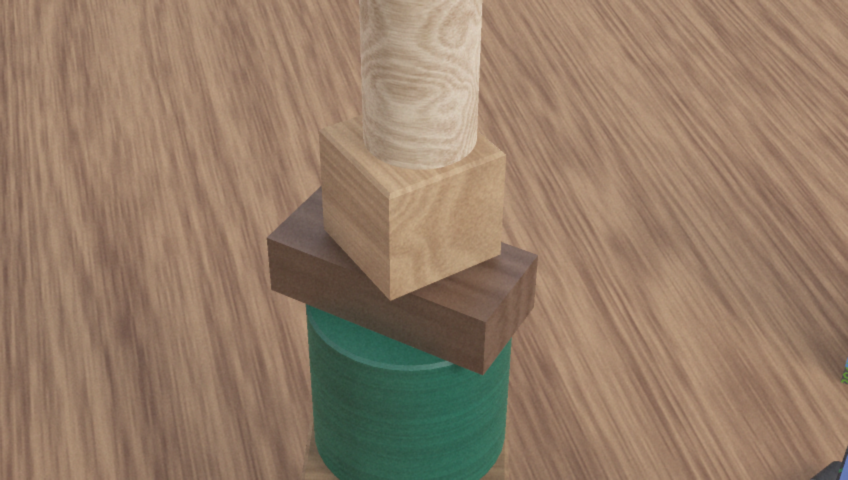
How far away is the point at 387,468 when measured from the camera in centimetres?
36.0

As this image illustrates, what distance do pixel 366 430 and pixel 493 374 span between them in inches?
1.49

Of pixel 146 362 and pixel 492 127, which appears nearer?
pixel 146 362

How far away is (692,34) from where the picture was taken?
69.0cm

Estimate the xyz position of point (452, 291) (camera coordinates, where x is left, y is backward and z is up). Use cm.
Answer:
(-0.7, -32.9, -1.3)

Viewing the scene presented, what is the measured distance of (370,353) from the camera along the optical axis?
33.8 cm

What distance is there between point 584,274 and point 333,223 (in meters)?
0.220

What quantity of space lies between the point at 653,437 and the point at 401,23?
0.235 metres

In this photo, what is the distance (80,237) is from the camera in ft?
1.822

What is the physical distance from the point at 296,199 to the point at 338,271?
9.56 inches

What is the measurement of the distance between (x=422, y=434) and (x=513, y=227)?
223mm

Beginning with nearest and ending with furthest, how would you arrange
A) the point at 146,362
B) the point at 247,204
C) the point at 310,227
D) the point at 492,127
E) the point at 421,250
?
the point at 421,250 < the point at 310,227 < the point at 146,362 < the point at 247,204 < the point at 492,127

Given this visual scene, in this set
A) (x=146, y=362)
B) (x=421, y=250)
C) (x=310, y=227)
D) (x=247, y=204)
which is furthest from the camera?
(x=247, y=204)

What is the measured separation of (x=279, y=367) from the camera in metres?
0.496

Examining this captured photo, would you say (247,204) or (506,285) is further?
(247,204)

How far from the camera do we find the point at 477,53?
11.90 inches

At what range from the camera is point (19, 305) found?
522mm

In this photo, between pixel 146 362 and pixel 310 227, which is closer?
pixel 310 227

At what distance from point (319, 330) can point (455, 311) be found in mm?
42

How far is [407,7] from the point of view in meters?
0.284

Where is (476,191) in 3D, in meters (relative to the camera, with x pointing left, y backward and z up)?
(-0.013, -0.320, 0.012)

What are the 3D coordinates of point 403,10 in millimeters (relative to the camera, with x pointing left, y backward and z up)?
(4, -285, 50)

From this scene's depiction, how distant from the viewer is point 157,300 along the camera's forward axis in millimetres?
525
